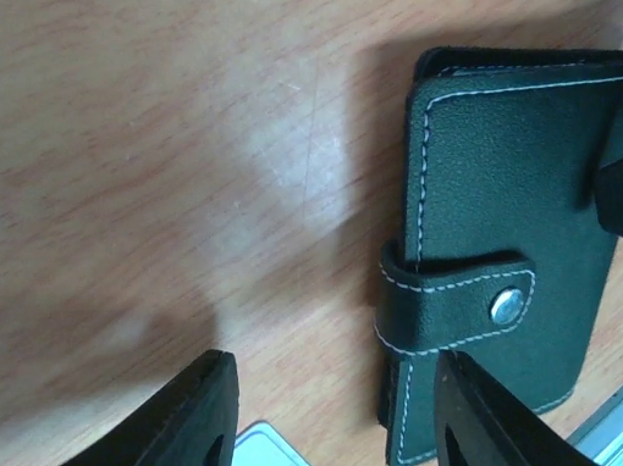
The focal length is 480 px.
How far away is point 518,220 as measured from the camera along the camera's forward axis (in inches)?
4.14

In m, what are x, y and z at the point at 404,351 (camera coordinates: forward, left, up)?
(0.104, -0.020, -0.026)

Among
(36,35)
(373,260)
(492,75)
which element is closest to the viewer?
(36,35)

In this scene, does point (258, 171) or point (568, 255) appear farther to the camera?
point (568, 255)

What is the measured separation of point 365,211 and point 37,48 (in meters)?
0.067

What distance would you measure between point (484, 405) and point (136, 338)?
0.063m

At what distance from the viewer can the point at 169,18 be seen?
7.2 cm

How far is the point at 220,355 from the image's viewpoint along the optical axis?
3.65 inches

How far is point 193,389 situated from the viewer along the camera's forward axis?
0.257 feet

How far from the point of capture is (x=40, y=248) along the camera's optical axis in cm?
7.8

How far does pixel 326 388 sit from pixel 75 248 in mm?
71

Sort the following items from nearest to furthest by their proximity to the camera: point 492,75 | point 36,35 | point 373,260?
point 36,35 → point 492,75 → point 373,260

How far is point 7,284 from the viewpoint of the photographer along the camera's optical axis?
7.8 centimetres

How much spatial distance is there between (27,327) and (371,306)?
2.84 inches

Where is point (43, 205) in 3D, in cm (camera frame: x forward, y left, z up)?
(7.6, 4.2, 0.4)

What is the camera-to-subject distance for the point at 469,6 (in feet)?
0.311

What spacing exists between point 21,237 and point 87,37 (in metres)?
0.033

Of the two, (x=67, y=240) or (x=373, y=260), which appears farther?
(x=373, y=260)

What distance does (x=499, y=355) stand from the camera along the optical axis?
121 mm

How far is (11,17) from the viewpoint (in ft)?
0.209

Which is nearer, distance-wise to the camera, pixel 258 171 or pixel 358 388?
pixel 258 171

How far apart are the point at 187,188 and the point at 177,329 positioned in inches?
1.17

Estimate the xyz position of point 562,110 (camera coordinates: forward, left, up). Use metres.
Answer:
(0.098, -0.054, 0.026)
